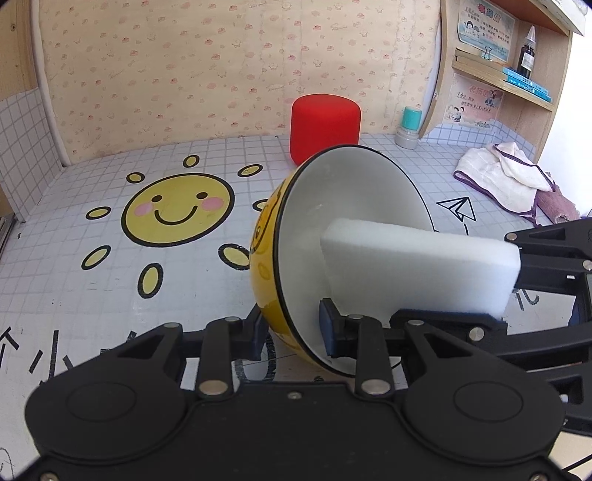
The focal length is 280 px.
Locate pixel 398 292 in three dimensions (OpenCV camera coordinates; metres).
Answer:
(0.049, 0.023, 0.121)

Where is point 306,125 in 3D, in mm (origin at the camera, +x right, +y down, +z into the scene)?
(13, -119, 264)

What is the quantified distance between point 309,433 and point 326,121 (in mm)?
264

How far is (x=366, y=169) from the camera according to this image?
5.75 inches

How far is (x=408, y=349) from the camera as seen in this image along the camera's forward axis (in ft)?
0.269

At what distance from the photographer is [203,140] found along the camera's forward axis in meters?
0.364

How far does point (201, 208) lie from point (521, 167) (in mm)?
437

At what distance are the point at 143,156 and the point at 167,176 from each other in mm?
85

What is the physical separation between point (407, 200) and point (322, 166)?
5.9 centimetres

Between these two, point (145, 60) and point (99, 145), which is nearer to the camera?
point (145, 60)

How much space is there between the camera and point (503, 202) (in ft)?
0.929

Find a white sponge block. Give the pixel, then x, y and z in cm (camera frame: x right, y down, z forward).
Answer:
(417, 266), at (5.4, 1.0, 11.1)

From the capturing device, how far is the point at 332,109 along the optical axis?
10.00 inches

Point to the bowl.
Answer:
(303, 246)

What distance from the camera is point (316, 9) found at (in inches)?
10.04

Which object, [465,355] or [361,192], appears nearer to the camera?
[465,355]

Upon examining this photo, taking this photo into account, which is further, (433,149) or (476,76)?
(433,149)

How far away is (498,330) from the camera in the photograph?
0.087 m

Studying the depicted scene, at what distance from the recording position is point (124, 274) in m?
0.190
